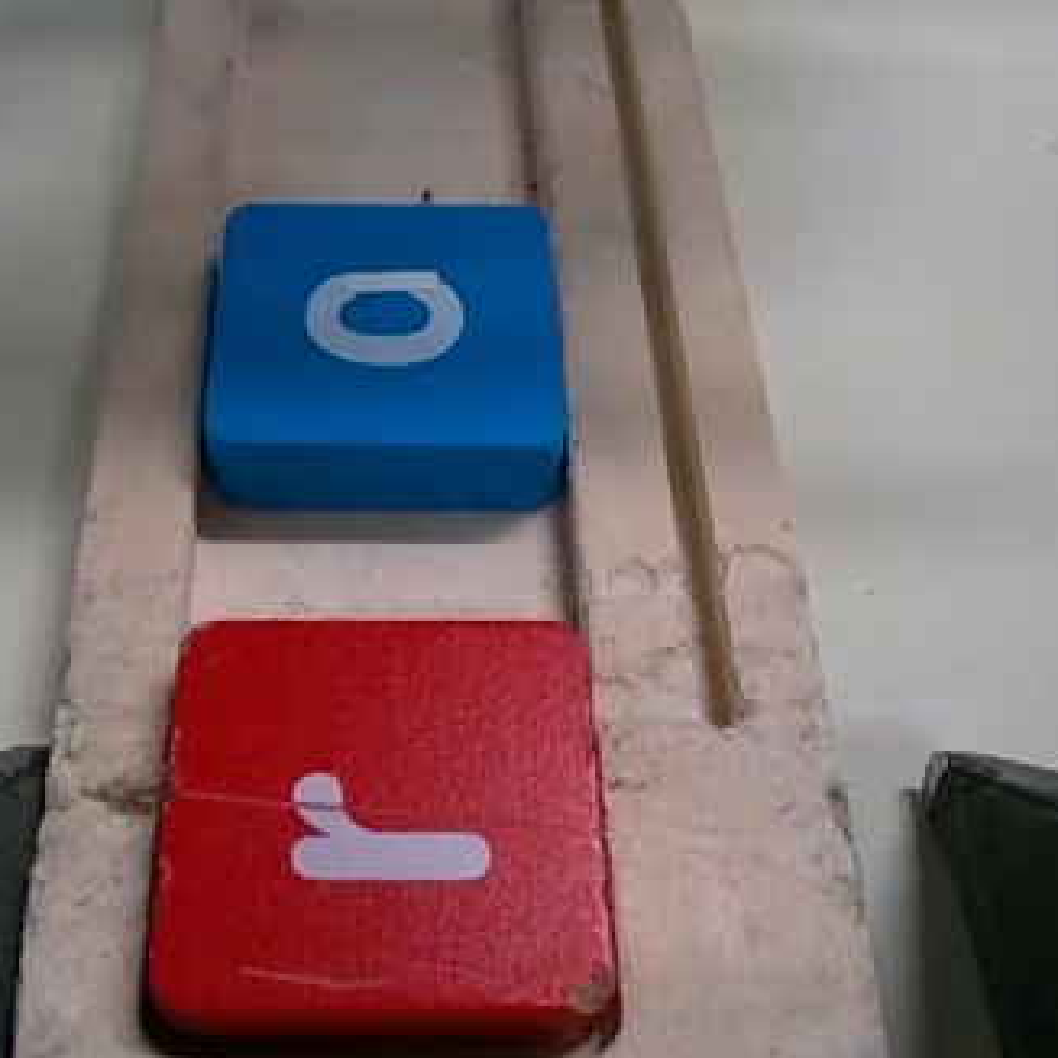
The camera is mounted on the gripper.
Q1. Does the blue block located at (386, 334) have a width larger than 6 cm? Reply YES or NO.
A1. NO.

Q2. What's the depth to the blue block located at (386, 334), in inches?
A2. Around 4.6 in.

